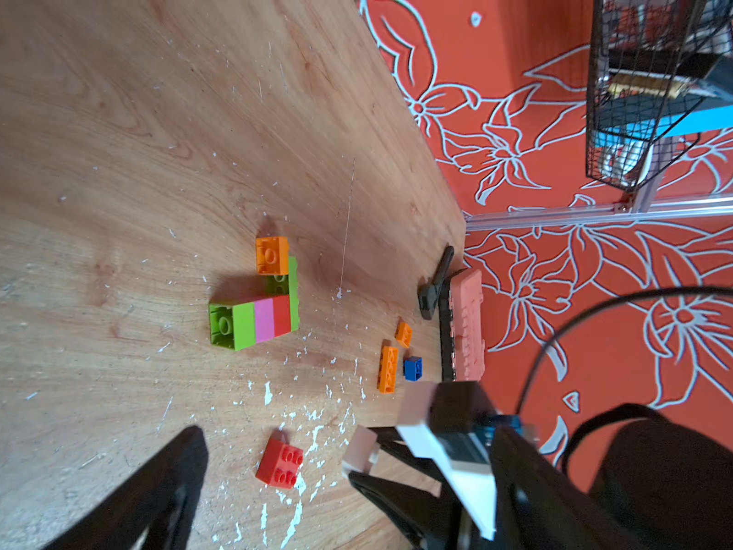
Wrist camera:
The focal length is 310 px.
The real-world width of the loose red brick at (281, 463) is close to 37 mm.
The nearer to the camera, of the blue brick at (413, 367) and the loose red brick at (281, 463), is the loose red brick.
The direct distance between the loose red brick at (281, 463) and the blue brick at (413, 367) works out to 303 mm.
